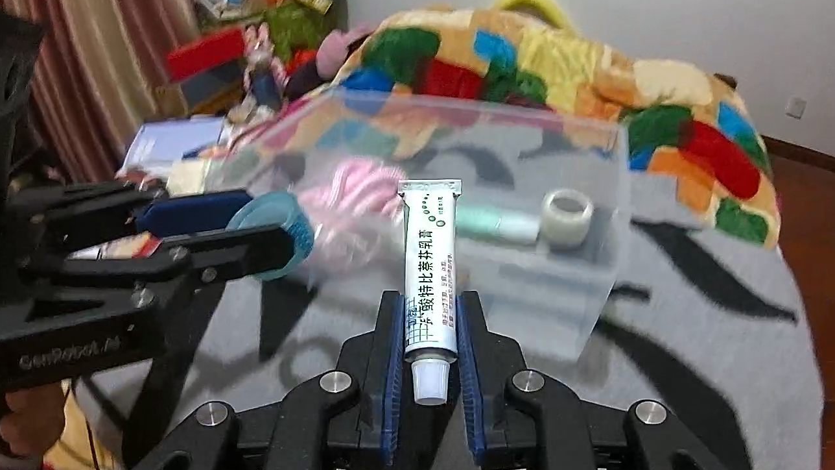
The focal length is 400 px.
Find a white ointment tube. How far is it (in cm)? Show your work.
Position in the image: (430, 269)
Edge pixels: (404, 293), (456, 293)
Apparent size = 456 - 404 = 52 px
True size ≈ 1.6 cm
Depth = focal length * true size / apparent size = 400 * 1.6 / 52 = 12.3 cm
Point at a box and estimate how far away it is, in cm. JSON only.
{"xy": [616, 230], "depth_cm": 18.4}
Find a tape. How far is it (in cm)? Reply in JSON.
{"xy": [302, 234], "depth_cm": 16.0}
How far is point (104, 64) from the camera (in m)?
1.219
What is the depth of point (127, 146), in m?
1.436
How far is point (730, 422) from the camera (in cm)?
14.4
